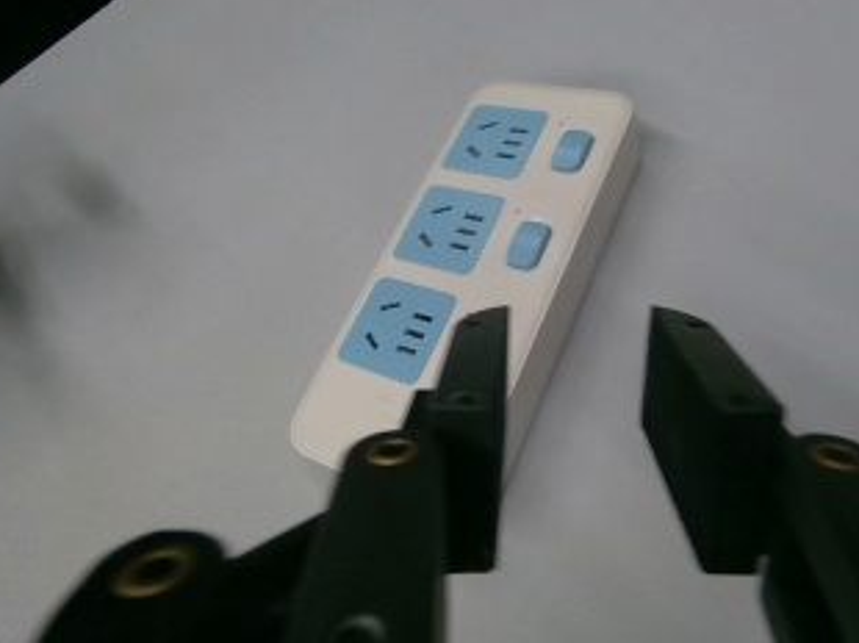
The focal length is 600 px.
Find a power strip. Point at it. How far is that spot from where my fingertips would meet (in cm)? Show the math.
Where the fingertips would meet: at (564, 345), depth: about 11.2 cm
Power strip: at (500, 236), depth: about 21.2 cm
Ahead = object depth - fingertip depth = 21.2 - 11.2 = 10.0 cm
Right of the fingertips: about -1.5 cm
Down from the fingertips: about -3.2 cm
Straight-line distance = sqrt(ahead^2 + right^2 + down^2) = sqrt(10.0^2 + (-1.5)^2 + (-3.2)^2) = 10.6 cm
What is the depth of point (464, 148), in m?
0.237
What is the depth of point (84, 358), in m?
0.289
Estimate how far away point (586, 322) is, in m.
0.220
